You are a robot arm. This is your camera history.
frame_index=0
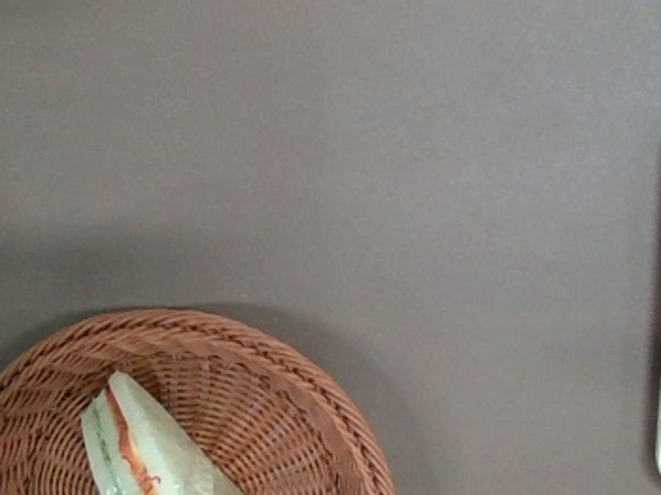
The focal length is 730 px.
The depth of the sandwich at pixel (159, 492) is 16.0 inches.
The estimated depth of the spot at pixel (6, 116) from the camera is 18.8 inches.
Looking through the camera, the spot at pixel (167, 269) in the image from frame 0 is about 19.2 inches away.
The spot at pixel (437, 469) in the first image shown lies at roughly 19.8 inches from the camera.
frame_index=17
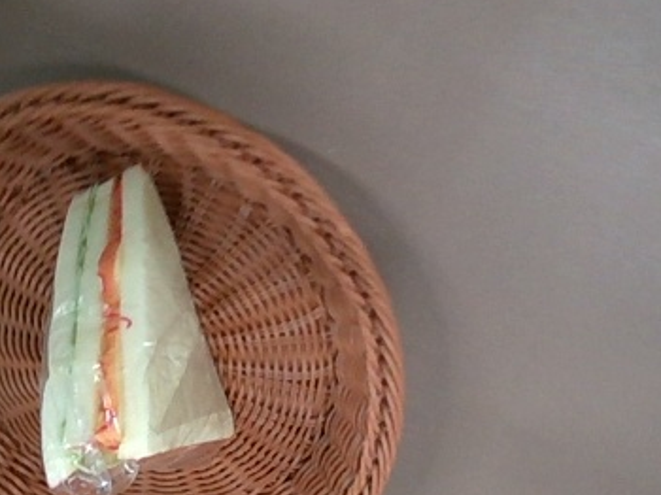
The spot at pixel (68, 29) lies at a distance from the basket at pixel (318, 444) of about 10.2 inches.
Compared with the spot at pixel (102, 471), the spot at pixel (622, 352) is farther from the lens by 3.8 inches.
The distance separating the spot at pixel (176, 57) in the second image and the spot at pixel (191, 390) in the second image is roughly 6.6 inches.
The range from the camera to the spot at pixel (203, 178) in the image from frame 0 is 19.0 inches.
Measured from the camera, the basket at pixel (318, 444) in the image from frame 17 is 16.0 inches away.
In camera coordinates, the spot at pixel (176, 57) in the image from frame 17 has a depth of 14.7 inches.
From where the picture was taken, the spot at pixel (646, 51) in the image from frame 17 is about 13.6 inches away.
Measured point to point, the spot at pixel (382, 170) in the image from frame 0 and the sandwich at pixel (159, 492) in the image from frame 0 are 9.5 inches apart.
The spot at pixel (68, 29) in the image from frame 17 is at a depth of 14.8 inches.
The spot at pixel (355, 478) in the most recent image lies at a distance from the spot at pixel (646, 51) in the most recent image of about 9.6 inches.
